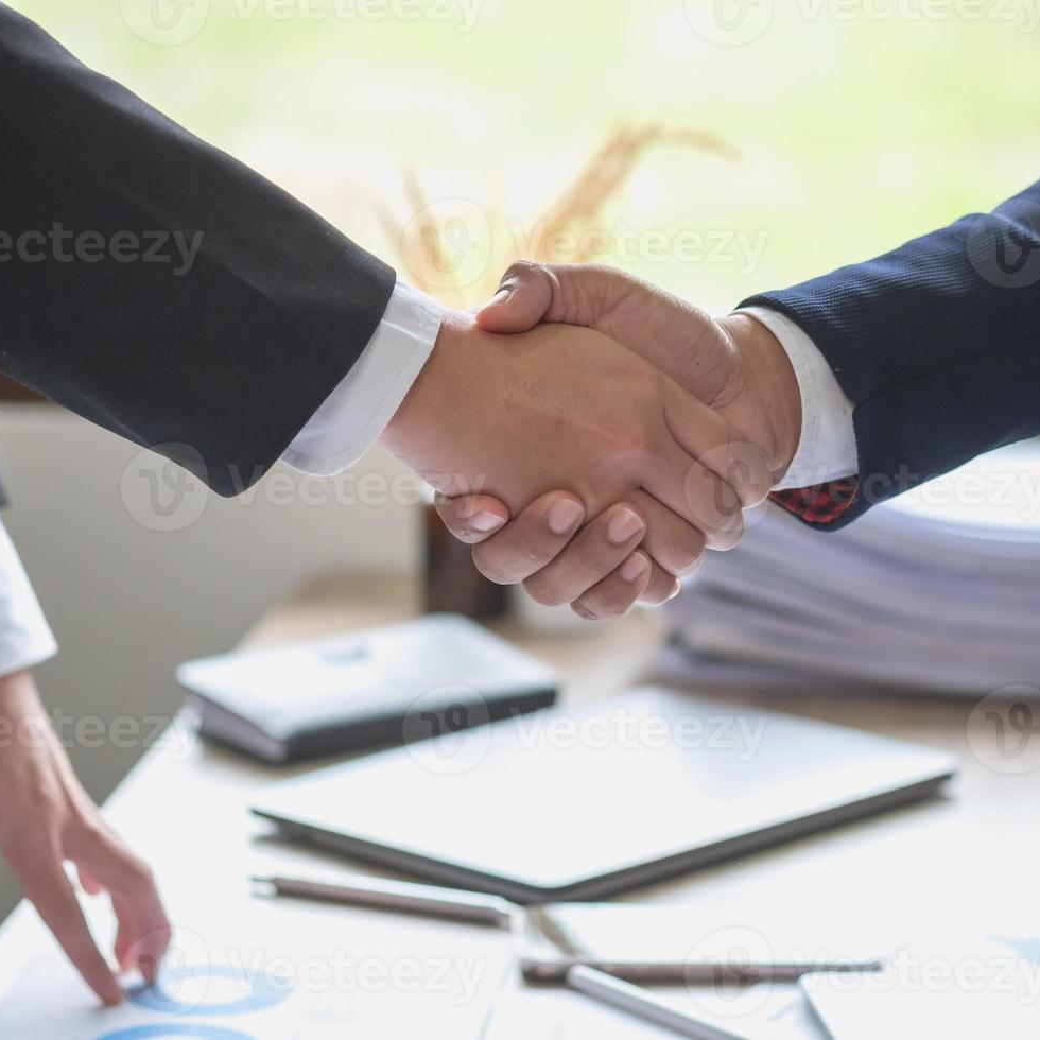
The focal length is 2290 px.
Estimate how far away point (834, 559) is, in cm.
128.3
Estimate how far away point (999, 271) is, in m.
1.120
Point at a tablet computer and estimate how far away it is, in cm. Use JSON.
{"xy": [596, 794], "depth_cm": 109.2}
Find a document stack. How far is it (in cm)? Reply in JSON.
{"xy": [998, 584], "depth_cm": 127.1}
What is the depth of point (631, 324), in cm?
112.3
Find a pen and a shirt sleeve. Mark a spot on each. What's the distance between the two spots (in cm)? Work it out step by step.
Pen: pixel (397, 896), depth ~ 99.3 cm
Shirt sleeve: pixel (369, 385), depth ~ 95.5 cm
Difference across the image ~ 21.9 cm
Depth difference = 99.3 - 95.5 = 3.8 cm
Straight-line distance = sqrt(difference across the image**2 + depth difference**2) = sqrt(21.9**2 + 3.8**2) = 22.2 cm
